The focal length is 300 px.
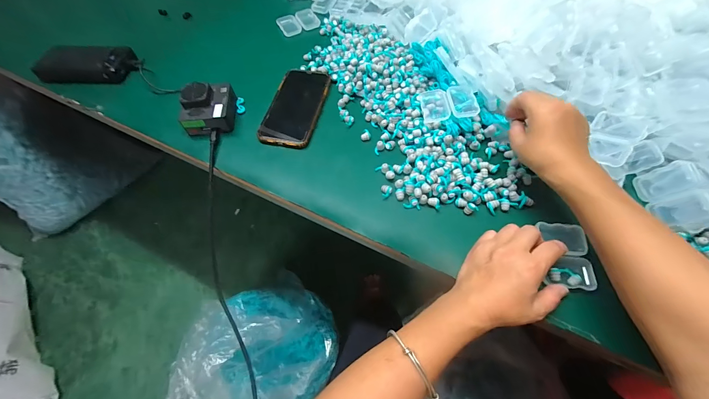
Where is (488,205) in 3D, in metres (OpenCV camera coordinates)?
(0.172, 0.008, 0.387)

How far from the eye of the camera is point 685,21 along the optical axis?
18.91 inches

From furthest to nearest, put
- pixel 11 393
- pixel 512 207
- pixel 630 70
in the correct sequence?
1. pixel 11 393
2. pixel 630 70
3. pixel 512 207

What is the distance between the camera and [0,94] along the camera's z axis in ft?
3.233

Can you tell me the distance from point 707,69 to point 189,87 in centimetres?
75.6

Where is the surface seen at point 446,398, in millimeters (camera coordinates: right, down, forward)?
(205, 443, 674)

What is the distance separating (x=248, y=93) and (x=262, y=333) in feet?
1.614

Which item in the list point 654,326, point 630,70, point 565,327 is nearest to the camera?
point 654,326

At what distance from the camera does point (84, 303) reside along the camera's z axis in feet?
3.271

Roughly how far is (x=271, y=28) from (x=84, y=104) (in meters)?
0.349

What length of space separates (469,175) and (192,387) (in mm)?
607

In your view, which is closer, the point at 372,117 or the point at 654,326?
the point at 654,326

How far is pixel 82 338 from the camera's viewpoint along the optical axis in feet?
3.197

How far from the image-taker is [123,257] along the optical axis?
3.806ft

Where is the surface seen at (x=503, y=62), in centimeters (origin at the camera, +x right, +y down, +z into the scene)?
(21.1, -19.4, 42.9)

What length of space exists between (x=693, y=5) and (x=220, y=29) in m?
0.800

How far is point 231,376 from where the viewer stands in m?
0.632

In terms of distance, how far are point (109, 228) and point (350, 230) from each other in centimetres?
125.7

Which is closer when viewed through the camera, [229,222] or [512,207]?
[512,207]

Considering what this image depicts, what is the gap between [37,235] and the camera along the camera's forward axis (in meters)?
1.140

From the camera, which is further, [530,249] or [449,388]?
[449,388]

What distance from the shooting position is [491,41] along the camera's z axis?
1.501 feet

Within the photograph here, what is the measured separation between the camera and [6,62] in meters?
1.164
